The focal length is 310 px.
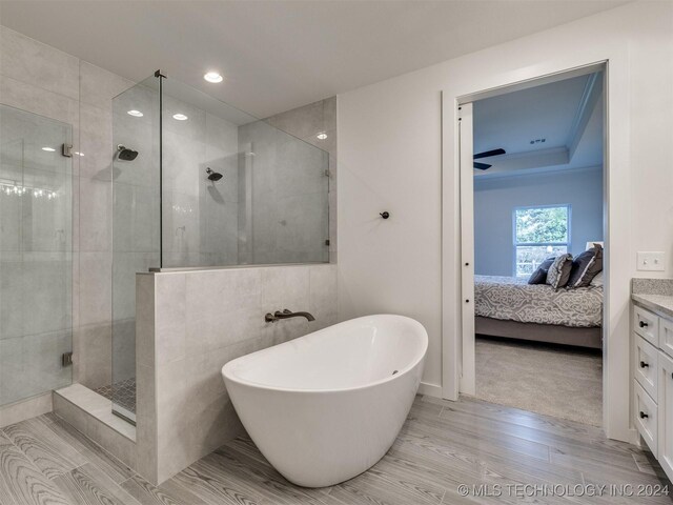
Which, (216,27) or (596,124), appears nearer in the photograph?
(216,27)

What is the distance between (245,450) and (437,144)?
7.71 feet

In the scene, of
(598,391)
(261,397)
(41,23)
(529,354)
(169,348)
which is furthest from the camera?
(529,354)

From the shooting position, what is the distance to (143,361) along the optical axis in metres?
1.45

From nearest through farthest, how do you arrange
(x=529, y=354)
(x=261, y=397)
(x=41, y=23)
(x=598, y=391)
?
(x=261, y=397) → (x=41, y=23) → (x=598, y=391) → (x=529, y=354)

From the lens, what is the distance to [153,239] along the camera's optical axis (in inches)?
68.6

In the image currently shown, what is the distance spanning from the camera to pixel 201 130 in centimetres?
206

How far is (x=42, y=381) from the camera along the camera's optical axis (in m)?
2.06

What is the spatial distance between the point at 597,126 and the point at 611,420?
324cm

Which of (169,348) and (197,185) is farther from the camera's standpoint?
(197,185)

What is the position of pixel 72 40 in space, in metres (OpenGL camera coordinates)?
(-1.75, 1.40, -2.05)

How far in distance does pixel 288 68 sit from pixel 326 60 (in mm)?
316

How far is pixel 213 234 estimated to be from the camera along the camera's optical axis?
6.62 ft

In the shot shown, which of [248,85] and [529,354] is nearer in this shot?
[248,85]

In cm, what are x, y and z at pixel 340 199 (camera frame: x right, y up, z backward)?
(3, 48, -280)

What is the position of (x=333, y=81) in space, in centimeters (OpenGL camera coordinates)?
(-2, 143, -261)

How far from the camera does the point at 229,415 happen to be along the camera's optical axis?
1.77 m

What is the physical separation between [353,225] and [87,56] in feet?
7.61

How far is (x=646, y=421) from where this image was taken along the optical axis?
1556mm

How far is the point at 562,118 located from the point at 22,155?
17.0 ft

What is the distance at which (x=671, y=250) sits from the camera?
1688mm

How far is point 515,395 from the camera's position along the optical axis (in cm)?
232

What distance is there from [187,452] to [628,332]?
96.4 inches
